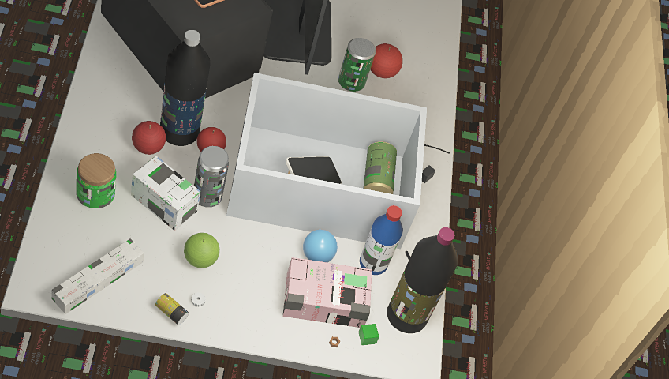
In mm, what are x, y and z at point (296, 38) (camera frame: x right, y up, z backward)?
(-91, 360, -2830)

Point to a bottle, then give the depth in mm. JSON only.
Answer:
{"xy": [185, 91], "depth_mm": 2446}

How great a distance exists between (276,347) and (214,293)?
0.170m

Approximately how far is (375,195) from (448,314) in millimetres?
888

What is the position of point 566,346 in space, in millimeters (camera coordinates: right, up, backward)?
(498, -337, -2553)

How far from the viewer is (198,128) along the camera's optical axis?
2.585 m

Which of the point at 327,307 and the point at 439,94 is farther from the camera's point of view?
the point at 439,94

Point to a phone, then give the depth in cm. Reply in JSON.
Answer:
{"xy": [314, 168], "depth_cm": 256.6}

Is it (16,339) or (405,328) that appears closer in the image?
(405,328)

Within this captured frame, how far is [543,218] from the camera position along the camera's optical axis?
292.5cm

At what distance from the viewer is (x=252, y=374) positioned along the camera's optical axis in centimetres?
299.3

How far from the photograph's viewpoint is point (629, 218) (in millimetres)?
2318

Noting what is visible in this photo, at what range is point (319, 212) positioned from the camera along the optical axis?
2473 millimetres

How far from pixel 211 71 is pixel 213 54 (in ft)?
0.183

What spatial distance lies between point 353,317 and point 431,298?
172mm

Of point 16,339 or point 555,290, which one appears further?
point 16,339

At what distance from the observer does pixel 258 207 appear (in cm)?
248.0

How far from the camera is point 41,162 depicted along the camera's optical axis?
3.238 metres

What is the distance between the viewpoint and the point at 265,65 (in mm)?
2777
